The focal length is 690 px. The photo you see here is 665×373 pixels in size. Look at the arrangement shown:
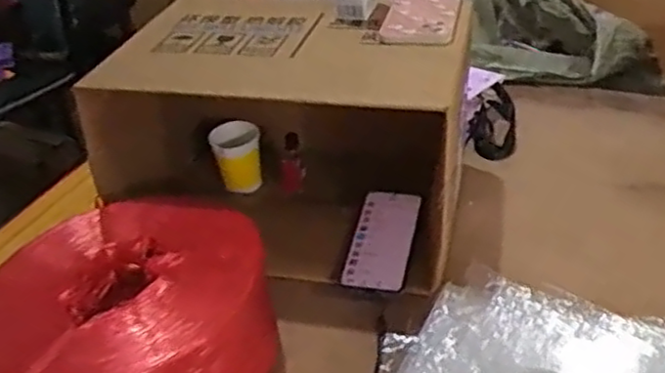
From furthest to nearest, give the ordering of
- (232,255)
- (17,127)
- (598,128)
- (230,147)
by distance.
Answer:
(17,127) → (598,128) → (230,147) → (232,255)

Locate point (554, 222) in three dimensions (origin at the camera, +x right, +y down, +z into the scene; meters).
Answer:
(0.280, 0.045, 0.877)

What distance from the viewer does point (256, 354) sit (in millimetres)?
677

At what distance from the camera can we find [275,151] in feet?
3.186

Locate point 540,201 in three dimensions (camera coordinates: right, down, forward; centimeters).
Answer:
(27.3, 2.0, 91.2)

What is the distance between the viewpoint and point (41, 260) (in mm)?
666

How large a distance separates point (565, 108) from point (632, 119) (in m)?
0.121

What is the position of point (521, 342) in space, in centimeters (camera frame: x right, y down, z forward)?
(18.6, 15.3, 68.2)

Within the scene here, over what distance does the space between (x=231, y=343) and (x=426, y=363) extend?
18.3 centimetres

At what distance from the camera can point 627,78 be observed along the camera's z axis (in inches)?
51.43

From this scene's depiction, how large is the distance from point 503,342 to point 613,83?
78.0 centimetres

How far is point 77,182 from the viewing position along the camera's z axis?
1.017 m

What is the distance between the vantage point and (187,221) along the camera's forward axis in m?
0.760

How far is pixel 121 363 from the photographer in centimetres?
57.0

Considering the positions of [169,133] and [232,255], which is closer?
[232,255]

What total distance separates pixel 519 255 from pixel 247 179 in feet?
1.211

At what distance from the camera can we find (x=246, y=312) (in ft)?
2.113

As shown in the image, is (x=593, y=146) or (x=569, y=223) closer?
(x=569, y=223)

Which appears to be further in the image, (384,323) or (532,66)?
(532,66)

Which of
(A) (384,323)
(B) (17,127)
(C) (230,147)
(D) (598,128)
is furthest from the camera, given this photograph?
(B) (17,127)

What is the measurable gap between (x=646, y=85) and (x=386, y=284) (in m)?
0.837

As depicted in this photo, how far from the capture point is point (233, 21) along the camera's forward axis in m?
0.863

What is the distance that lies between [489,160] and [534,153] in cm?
6.4
